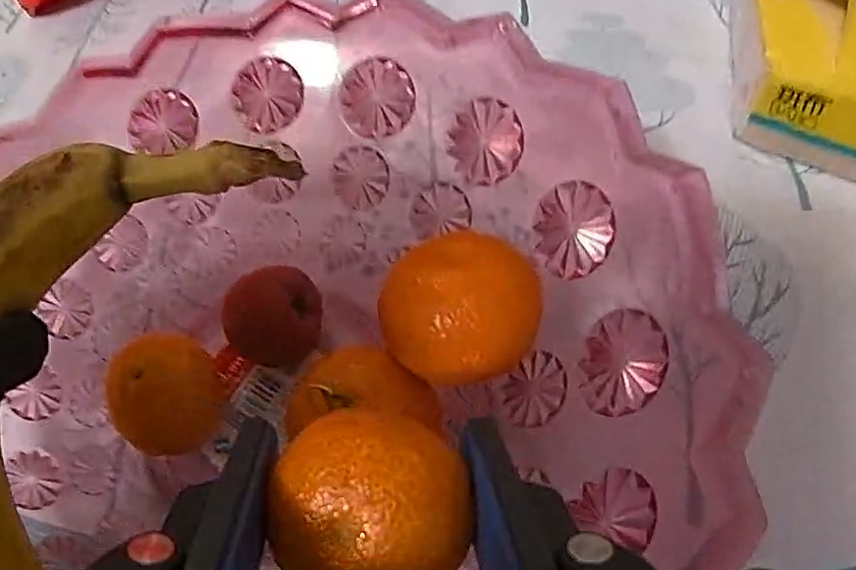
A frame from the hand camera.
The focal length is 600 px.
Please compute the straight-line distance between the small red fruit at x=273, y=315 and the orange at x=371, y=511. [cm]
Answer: 10.4 cm
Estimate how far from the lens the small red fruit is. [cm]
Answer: 18.8 cm
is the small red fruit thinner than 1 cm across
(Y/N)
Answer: N
